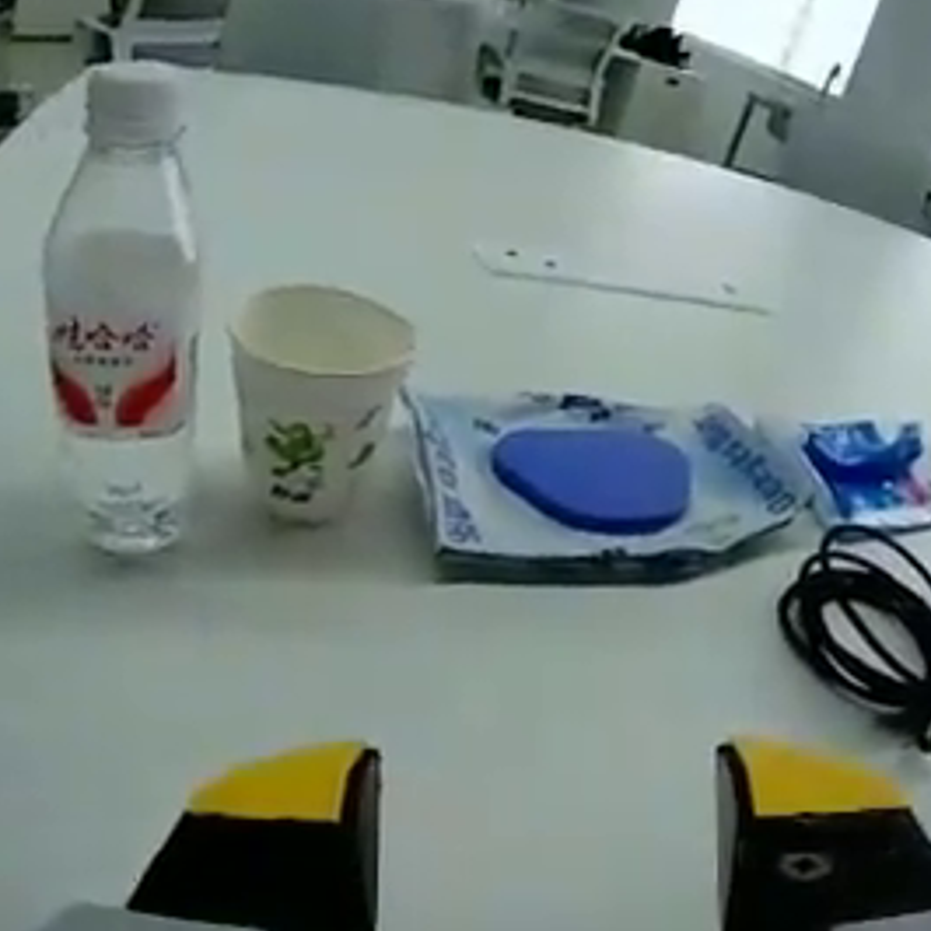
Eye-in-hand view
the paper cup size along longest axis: 9.3 cm
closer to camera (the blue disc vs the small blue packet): the blue disc
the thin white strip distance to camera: 62.7 cm
